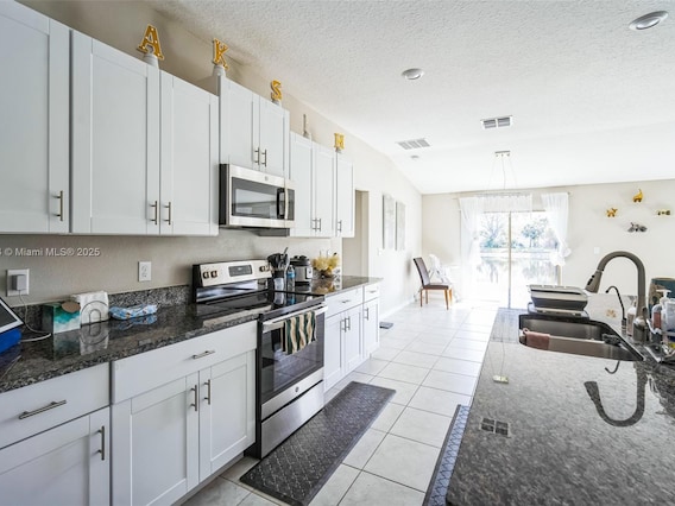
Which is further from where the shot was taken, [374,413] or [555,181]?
[555,181]

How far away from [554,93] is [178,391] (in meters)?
3.99

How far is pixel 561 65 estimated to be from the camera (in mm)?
2830

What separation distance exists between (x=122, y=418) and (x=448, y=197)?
24.9ft

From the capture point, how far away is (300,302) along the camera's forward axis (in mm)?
2384

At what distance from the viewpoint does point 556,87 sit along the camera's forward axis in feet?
10.6

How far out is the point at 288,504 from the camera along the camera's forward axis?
1732 millimetres

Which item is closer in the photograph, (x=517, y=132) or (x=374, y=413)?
(x=374, y=413)

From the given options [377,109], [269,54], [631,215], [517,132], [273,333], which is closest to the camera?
[273,333]

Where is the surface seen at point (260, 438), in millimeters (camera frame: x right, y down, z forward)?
(-457, 1101, 2015)

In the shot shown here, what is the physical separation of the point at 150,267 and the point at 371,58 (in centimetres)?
224

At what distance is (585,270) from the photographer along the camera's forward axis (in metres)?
6.71

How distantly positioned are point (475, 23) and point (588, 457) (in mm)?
2488

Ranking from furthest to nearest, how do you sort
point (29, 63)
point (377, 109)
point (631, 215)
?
point (631, 215) → point (377, 109) → point (29, 63)

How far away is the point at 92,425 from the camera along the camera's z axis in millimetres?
1221

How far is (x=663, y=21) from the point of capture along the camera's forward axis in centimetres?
228

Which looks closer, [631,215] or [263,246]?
[263,246]

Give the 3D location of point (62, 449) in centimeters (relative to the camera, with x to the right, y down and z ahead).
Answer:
(-95, 68, 115)

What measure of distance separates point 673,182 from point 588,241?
5.17ft

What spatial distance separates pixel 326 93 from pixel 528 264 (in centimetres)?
590

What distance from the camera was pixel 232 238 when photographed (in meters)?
2.70

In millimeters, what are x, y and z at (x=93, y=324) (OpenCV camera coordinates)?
(-1212, 357, 1662)

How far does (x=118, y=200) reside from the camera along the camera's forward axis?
1.62m
